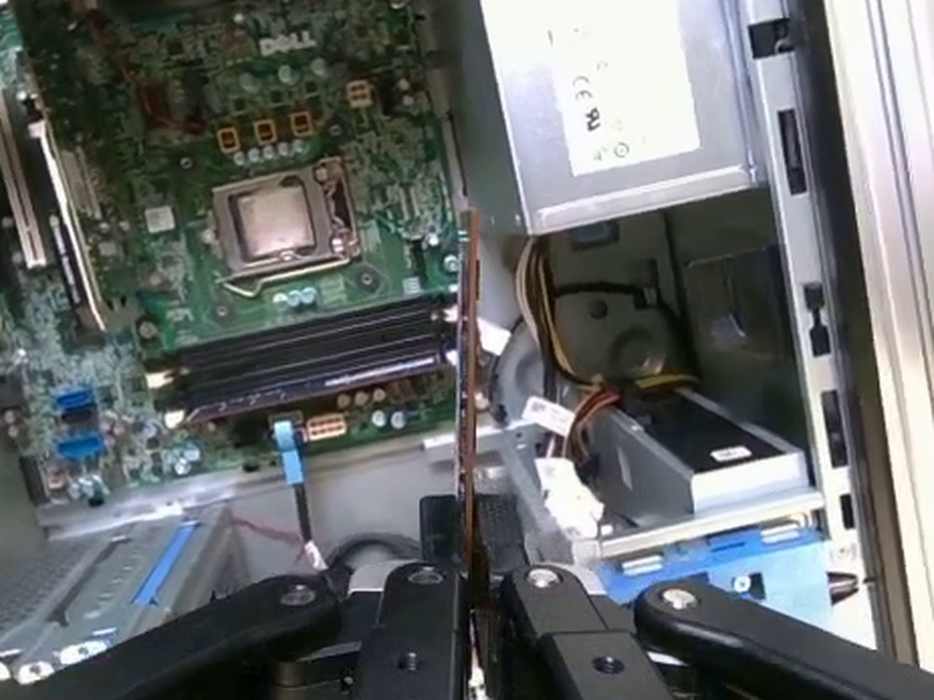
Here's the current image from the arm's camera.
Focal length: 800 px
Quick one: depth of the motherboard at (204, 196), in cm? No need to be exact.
Approximately 40 cm.
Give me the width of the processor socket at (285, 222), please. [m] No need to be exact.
It's about 0.07 m across.
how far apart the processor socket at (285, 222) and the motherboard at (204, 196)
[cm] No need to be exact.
I get 4 cm.
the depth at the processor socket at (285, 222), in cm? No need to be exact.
The depth is 39 cm.
